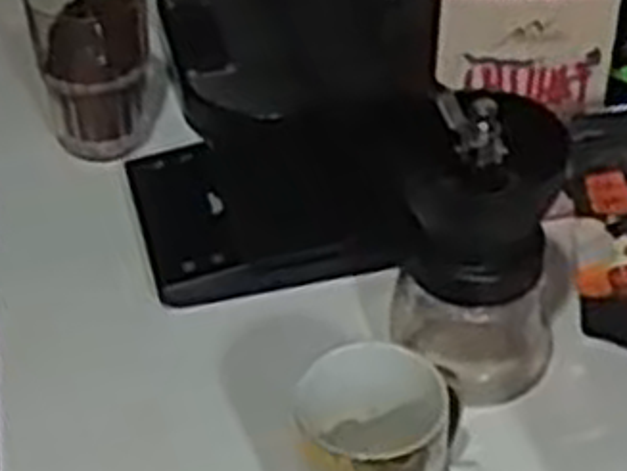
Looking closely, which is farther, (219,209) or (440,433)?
(219,209)

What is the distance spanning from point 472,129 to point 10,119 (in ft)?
1.444

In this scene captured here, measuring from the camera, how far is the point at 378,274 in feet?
2.865

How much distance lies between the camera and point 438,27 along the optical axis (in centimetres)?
85.8

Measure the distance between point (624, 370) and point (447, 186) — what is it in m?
0.193

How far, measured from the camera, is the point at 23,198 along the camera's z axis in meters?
0.998

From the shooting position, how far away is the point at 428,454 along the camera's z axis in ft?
2.202

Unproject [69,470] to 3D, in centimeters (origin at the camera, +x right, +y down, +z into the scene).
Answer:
(-14.1, 13.6, 84.2)

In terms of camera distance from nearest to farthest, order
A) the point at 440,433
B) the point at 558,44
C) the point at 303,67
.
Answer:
1. the point at 440,433
2. the point at 558,44
3. the point at 303,67

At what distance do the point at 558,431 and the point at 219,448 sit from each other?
0.752 feet

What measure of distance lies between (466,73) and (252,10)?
229 millimetres

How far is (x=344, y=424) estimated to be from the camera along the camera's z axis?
0.726 m

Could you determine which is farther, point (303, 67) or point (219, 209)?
point (303, 67)

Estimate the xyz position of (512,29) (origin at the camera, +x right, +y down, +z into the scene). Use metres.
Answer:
(0.118, -0.122, 0.845)

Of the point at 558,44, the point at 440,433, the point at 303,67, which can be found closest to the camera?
the point at 440,433

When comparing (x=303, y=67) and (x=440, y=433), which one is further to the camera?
(x=303, y=67)

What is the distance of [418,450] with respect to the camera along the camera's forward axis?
0.671m

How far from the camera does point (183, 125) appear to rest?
3.303 ft

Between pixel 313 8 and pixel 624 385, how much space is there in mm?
340

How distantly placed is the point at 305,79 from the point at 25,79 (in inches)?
9.65

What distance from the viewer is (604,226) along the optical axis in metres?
0.795

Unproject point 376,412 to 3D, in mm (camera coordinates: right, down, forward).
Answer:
(32, 89, 728)

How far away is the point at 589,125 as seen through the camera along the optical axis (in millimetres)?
770
